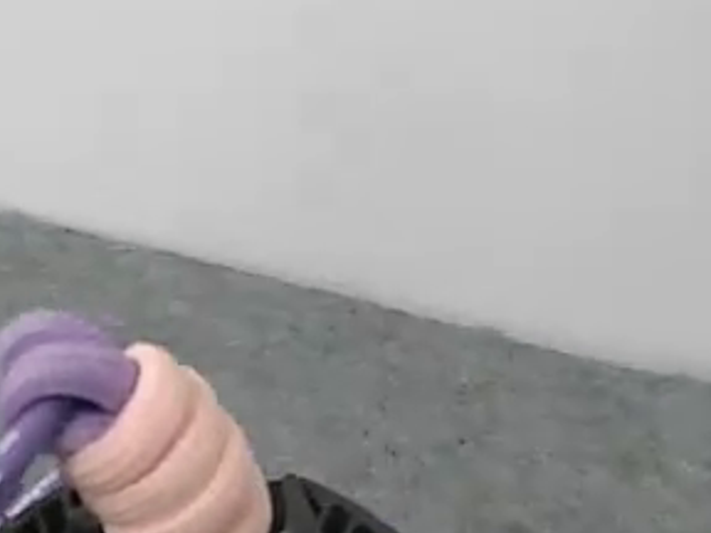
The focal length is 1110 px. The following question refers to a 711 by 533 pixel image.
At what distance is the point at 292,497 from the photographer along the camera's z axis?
115 millimetres

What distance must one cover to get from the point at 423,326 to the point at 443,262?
0.031 meters

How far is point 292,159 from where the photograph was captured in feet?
1.471

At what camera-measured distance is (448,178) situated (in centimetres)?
44.0

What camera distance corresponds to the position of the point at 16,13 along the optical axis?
0.430 metres

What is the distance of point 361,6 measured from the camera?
1.315 feet

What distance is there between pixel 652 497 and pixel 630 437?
0.091 feet

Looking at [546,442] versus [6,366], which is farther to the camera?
[546,442]

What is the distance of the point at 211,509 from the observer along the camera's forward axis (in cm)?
9.7

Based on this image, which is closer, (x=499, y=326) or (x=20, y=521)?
(x=20, y=521)

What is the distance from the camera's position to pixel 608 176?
0.426 metres

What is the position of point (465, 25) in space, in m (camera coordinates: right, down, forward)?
(0.038, -0.085, 0.398)

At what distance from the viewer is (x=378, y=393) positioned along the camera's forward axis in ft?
1.476

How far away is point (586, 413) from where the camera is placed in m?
0.457

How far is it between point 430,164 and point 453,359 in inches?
3.38

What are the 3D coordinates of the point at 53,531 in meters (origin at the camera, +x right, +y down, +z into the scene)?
(-0.030, 0.026, 0.109)

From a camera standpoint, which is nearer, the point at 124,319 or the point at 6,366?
the point at 6,366

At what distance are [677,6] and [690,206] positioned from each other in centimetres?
8.2

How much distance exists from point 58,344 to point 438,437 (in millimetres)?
357

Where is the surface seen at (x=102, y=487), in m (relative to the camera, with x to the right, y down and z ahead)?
(-0.022, 0.019, 0.094)

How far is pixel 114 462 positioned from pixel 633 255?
37.8cm
